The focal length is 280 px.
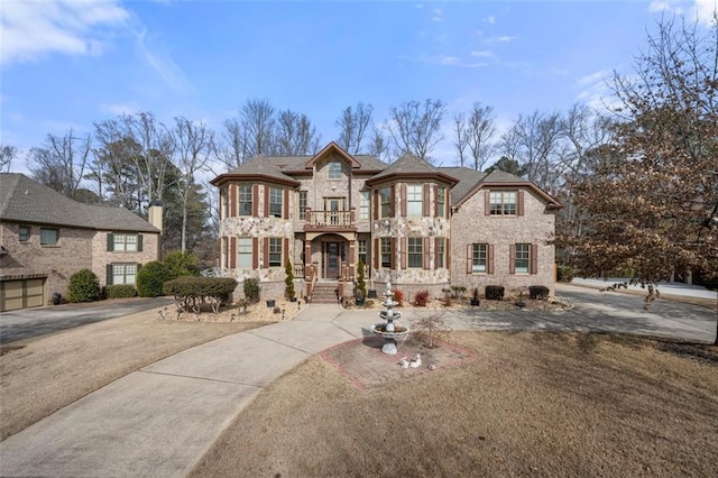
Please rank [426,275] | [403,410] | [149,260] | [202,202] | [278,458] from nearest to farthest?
[278,458] → [403,410] → [426,275] → [149,260] → [202,202]

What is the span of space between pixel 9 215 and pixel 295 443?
22.3 metres

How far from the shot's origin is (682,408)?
559cm

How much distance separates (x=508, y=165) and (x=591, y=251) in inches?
1145

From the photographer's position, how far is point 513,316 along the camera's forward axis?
13.2 metres

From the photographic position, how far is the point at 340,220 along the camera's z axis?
18.2m

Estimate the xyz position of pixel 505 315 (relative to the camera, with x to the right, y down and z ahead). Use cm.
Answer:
(707, 371, 1341)

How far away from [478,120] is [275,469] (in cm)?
3996

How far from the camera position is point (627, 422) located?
5.11m

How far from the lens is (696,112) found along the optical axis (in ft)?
28.0

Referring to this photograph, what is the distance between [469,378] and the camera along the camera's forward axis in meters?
6.84

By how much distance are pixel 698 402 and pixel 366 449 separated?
23.6ft

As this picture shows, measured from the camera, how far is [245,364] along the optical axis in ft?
25.6

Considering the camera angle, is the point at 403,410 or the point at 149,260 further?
the point at 149,260

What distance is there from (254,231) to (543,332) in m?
15.6

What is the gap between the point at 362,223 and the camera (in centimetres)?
1880

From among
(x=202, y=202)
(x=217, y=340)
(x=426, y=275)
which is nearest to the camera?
(x=217, y=340)

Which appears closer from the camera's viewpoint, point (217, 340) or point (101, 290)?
point (217, 340)

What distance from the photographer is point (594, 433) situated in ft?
15.7

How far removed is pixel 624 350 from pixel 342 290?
12.4 meters

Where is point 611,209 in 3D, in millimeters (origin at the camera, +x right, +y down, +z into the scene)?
(7618, -895, 8367)

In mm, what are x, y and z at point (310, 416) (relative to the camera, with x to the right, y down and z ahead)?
(-937, 3415, 5336)

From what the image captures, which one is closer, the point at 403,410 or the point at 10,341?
the point at 403,410
